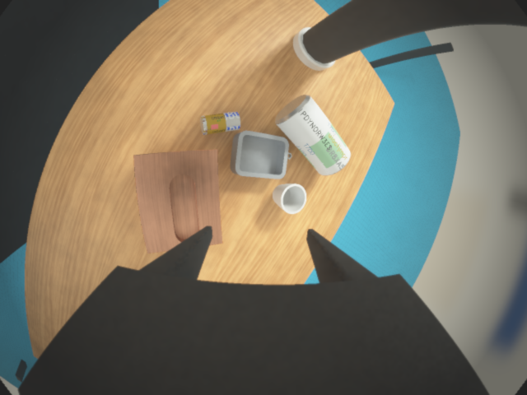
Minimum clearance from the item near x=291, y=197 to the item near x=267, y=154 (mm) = 13
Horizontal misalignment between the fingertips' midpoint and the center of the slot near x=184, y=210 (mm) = 45
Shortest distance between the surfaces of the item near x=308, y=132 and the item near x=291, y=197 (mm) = 43
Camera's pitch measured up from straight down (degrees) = 27
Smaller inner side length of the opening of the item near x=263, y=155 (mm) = 50
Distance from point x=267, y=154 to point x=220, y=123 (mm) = 88
